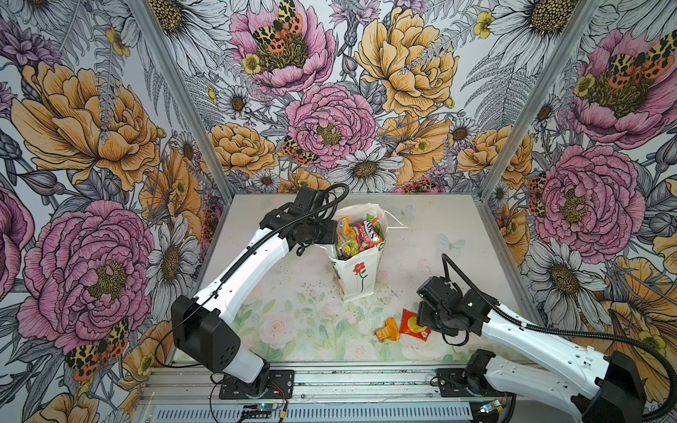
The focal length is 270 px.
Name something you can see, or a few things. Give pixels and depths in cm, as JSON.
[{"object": "small orange snack packet", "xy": [391, 332], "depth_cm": 83.7}, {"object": "white slotted cable duct", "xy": [454, 411], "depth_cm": 72.3}, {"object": "small green circuit board", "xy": [486, 408], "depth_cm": 72.9}]
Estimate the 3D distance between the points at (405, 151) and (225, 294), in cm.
88.9
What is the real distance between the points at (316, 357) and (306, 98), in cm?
84.2
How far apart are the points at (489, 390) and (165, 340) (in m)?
0.71
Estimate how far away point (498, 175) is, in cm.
117.0
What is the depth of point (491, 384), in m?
0.63
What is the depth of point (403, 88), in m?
0.91
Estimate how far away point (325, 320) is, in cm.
86.9
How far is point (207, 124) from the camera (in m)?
0.99
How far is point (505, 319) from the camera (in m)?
0.52
